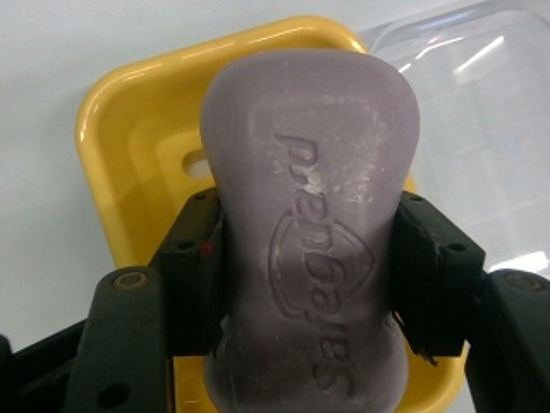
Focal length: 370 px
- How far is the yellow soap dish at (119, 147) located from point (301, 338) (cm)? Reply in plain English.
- 9.0 cm
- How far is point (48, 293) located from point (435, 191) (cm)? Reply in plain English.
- 15.5 cm
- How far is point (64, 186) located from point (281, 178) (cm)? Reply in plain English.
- 10.3 cm
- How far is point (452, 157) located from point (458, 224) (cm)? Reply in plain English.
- 2.7 cm
